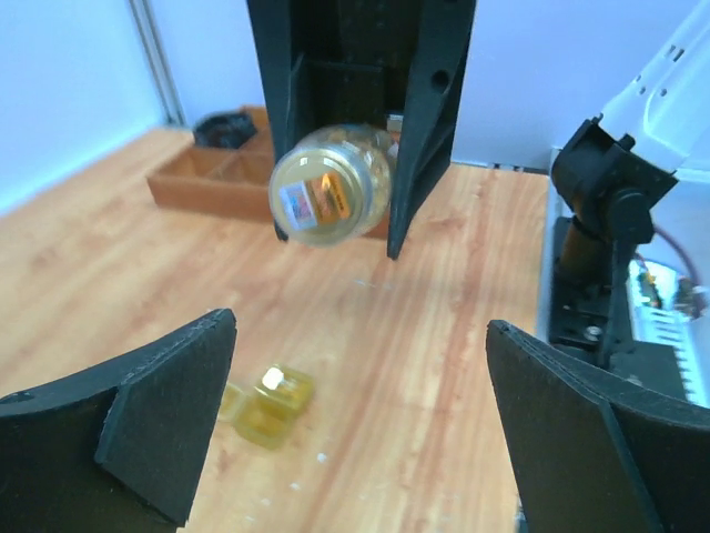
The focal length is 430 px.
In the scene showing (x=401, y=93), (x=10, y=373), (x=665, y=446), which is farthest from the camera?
(x=10, y=373)

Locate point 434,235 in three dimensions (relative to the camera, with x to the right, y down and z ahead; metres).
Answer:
(0.086, -0.041, 0.516)

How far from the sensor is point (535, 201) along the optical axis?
0.565 metres

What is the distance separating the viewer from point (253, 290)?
45.4cm

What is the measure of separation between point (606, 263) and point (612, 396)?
14.11 inches

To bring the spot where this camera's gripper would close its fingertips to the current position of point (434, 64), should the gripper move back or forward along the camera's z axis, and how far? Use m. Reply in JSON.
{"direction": "forward", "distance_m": 0.036}

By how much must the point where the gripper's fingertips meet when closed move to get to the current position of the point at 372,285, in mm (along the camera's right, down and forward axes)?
(12, -2, 304)

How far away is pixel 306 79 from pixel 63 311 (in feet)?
1.259

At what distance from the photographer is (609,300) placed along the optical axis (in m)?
0.397

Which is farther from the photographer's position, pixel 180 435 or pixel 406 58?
pixel 406 58

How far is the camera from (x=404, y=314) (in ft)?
1.376

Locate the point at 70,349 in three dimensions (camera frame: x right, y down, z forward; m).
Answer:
(-0.273, 0.074, 0.402)

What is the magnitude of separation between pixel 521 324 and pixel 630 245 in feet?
0.375

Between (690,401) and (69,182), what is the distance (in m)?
0.810

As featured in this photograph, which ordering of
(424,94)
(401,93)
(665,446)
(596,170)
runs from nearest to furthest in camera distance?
(665,446), (424,94), (401,93), (596,170)

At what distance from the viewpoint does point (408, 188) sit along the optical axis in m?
0.199

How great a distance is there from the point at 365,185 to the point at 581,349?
30.1 cm

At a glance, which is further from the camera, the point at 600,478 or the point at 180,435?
the point at 180,435

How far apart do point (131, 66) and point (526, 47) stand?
0.679 meters

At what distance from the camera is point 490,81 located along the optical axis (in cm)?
65.0

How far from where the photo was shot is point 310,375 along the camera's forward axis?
1.209 feet

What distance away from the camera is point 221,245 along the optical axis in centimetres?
51.6

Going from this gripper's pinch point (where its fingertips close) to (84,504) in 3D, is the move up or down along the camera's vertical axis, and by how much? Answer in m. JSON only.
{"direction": "down", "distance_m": 0.022}

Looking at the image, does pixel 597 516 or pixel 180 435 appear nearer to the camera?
pixel 597 516

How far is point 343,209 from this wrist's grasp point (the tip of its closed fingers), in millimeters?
46

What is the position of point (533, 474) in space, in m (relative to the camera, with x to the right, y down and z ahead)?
(0.042, 0.051, 0.106)

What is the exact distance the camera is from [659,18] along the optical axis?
54.3 centimetres
